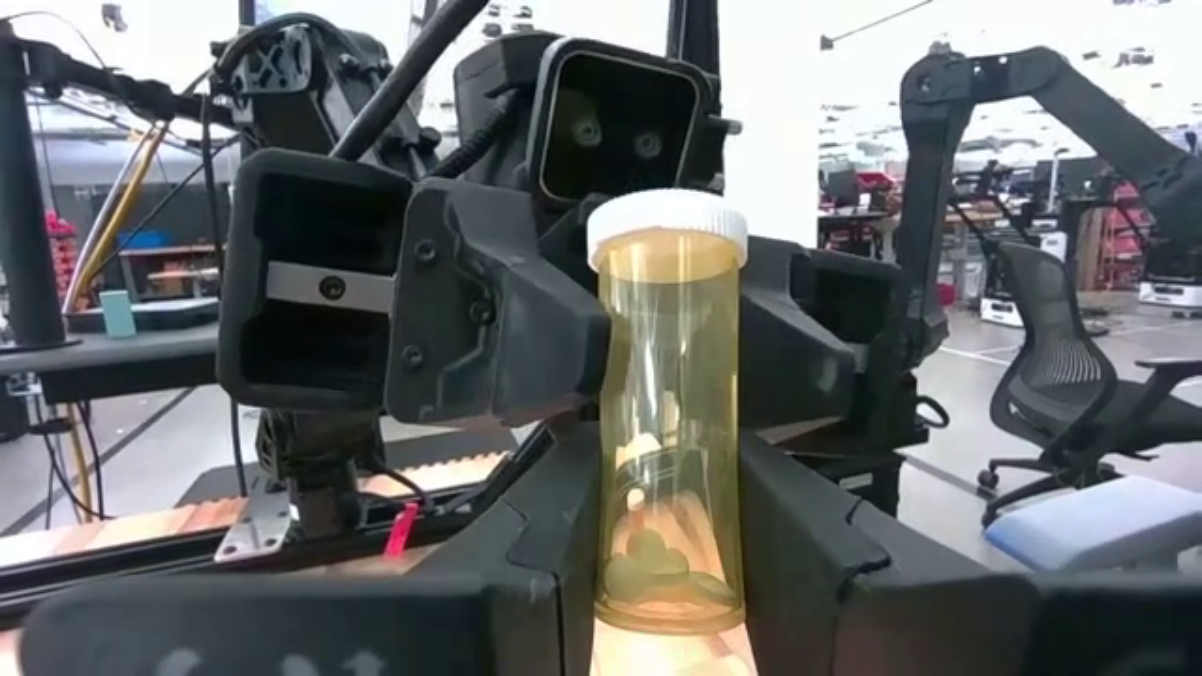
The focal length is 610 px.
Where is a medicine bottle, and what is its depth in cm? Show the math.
Pixel: (665, 233)
Edge pixels: (667, 190), (667, 631)
Size in pixels = 631 - 190 = 441 px
Actual size ~ 6.2 cm
Depth = focal length * actual size / size in pixels = 610 * 6.2 / 441 = 8.6 cm
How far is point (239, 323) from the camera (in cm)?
14.9
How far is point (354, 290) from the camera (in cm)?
15.4
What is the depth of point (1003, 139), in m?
4.619
